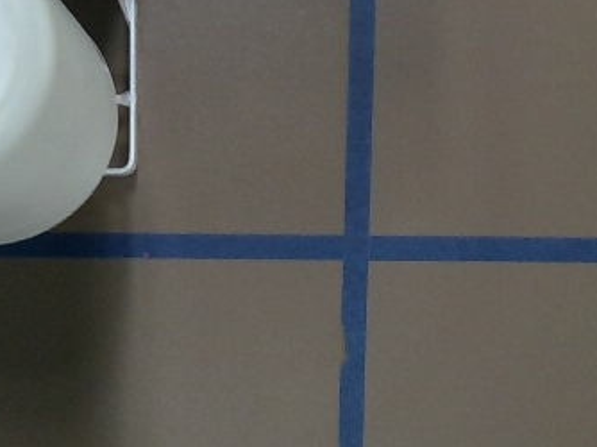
[request] what is distance of the spot at 381,90 to the camera
A: 0.326 m B: 0.230 m
[reply] A
[request] Distance of the spot at 149,244 from the lens?
A: 0.151 m B: 0.316 m
[reply] B
[request] What is the direct line distance between the spot at 547,290 and the spot at 381,90?
A: 0.069 m B: 0.102 m
[reply] B
